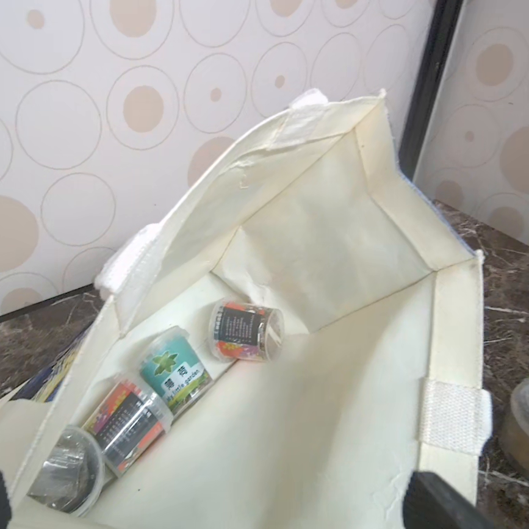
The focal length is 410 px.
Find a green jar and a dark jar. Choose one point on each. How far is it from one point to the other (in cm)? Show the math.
Green jar: pixel (177, 370), depth ≈ 40.5 cm
Dark jar: pixel (246, 332), depth ≈ 43.2 cm
Difference across the image ≈ 7.8 cm
Depth difference = 43.2 − 40.5 = 2.7 cm
Distance = √(difference across the image² + depth difference²) = √(7.8² + 2.7²) = 8.3 cm
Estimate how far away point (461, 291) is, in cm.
28.7
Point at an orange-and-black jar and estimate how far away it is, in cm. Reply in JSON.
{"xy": [129, 426], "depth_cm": 36.8}
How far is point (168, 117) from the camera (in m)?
0.578
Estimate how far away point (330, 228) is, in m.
0.364
